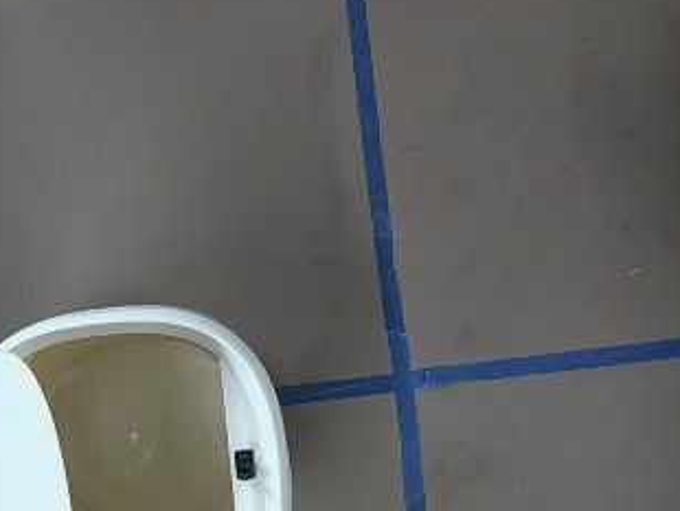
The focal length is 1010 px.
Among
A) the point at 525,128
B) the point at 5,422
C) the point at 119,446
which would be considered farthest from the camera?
the point at 525,128

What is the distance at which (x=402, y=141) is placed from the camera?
537 mm

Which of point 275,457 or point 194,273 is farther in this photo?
point 194,273

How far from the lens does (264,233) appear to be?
0.529 metres

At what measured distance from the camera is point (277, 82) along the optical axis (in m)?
0.531

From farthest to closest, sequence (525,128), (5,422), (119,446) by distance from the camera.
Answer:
1. (525,128)
2. (119,446)
3. (5,422)

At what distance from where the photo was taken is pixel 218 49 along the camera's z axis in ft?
1.733

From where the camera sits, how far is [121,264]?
522 mm

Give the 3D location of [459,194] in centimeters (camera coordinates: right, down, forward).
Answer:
(6.1, -3.2, 53.9)

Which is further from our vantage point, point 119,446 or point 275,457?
point 119,446

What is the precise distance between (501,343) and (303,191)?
130 mm

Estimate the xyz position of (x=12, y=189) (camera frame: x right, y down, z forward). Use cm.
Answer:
(-17.1, -3.5, 51.7)

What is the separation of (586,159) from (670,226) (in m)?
0.056

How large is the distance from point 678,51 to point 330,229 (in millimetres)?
202

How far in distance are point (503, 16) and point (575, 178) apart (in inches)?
3.63

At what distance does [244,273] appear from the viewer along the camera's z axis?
52.8 cm

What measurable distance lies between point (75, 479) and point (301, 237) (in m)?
0.171

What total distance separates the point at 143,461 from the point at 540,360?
213mm

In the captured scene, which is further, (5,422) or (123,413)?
(123,413)

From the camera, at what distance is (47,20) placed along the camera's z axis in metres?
0.520

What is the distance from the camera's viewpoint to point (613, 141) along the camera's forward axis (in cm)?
54.7

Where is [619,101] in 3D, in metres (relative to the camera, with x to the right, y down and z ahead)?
(0.143, -0.079, 0.547)

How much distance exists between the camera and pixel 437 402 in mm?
537
